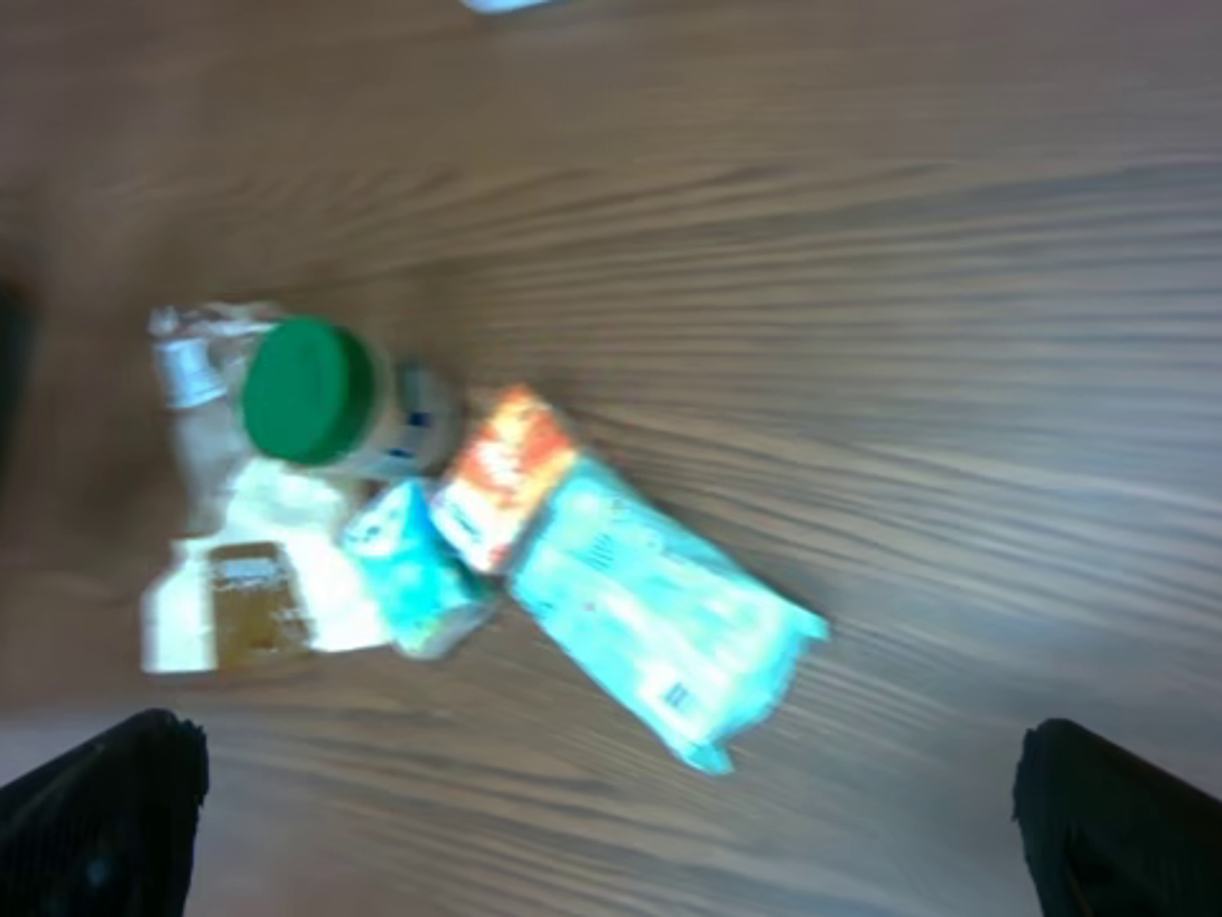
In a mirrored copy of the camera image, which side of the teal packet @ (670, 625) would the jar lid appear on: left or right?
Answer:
right
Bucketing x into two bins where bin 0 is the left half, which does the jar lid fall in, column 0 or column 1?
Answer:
column 0
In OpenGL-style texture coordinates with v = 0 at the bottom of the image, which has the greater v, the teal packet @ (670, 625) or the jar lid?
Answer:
the jar lid
